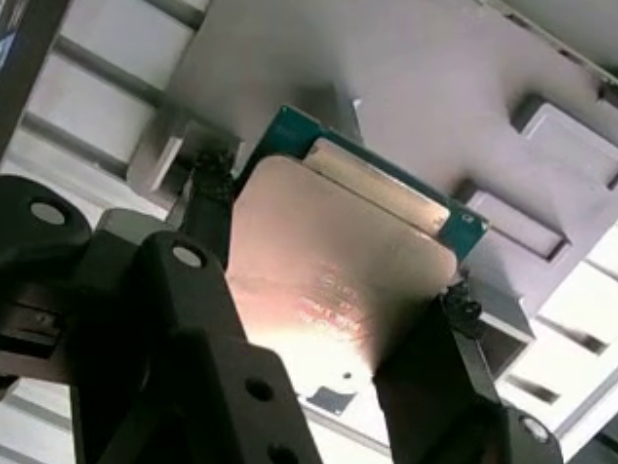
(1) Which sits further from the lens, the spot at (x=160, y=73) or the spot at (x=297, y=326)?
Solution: The spot at (x=160, y=73)
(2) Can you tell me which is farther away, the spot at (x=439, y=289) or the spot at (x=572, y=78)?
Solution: The spot at (x=572, y=78)
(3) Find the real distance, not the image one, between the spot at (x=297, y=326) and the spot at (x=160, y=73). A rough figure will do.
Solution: Approx. 9 inches
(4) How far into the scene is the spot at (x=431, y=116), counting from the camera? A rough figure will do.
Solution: Approx. 14 inches
